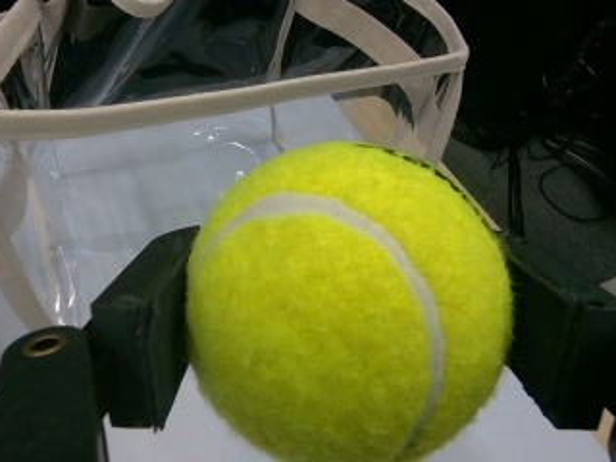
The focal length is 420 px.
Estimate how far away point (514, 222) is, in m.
1.384
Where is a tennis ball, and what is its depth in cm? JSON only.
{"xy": [351, 287], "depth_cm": 6.3}
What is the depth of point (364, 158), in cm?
7.4
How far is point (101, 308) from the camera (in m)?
0.066
